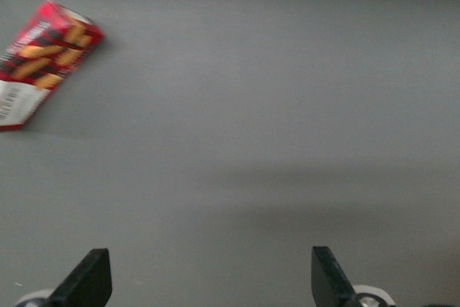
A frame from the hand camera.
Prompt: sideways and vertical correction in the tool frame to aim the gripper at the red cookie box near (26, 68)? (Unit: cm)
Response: left 27.0 and up 9.8

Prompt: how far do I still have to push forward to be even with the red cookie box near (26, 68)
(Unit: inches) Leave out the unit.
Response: 12.9

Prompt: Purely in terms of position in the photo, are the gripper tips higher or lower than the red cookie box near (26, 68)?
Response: lower

